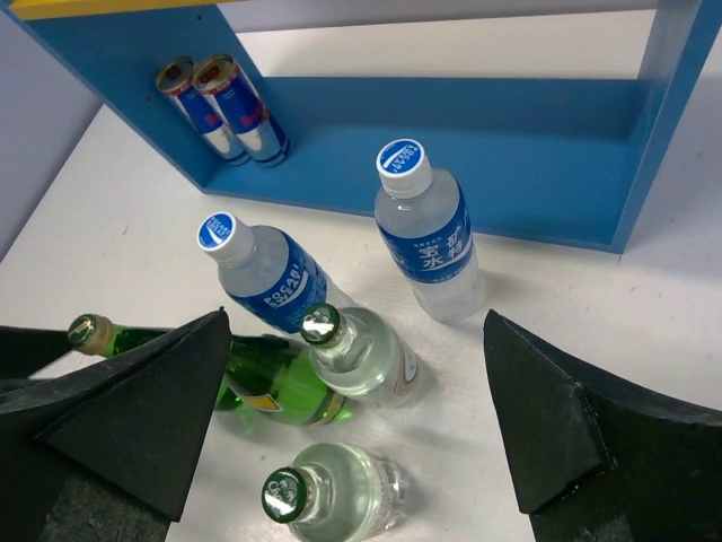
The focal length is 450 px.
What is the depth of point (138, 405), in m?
0.093
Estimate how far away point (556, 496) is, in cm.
8.9
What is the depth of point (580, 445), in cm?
7.9
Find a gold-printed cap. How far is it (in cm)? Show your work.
Location: (91, 330)
Endpoints: (68, 334), (112, 334)
Apparent size = 112 - 68 = 44 px
Real size ~ 2.9 cm
Distance = focal length * real size / apparent size = 450 * 2.9 / 44 = 29.7 cm
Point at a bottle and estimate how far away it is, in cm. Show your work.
Location: (422, 215)
Endpoints: (385, 241), (469, 219)
Apparent size = sqrt((469 - 385)**2 + (241 - 219)**2) = 87 px
Real size ~ 5.9 cm
Distance = focal length * real size / apparent size = 450 * 5.9 / 87 = 30.5 cm
